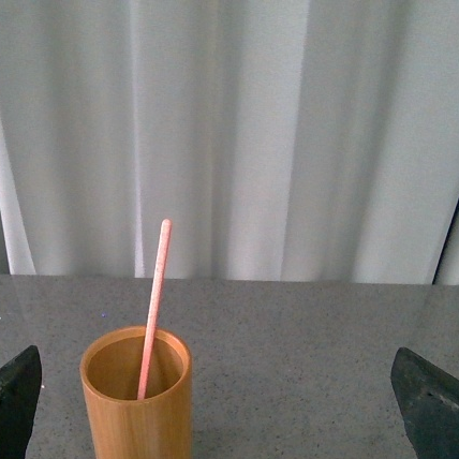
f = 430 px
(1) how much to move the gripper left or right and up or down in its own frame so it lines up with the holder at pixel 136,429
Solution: Left: 33 millimeters and down: 178 millimeters.
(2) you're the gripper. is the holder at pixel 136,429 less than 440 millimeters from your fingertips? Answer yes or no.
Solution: Yes.
